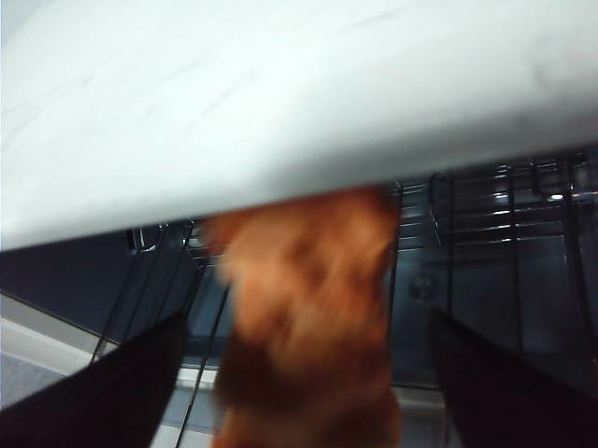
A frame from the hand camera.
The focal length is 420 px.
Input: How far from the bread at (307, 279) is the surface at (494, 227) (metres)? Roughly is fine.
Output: Approximately 0.17 metres.
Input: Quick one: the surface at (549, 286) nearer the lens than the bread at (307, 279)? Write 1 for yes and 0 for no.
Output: 0
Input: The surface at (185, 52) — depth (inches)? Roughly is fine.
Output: Its depth is about 3 inches.
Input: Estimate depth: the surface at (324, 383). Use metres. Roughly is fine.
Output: Maybe 0.10 metres.
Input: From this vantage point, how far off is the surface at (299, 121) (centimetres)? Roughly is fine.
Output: Roughly 5 centimetres from the viewpoint.
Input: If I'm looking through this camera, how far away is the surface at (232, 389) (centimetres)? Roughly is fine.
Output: It's roughly 10 centimetres from the lens.
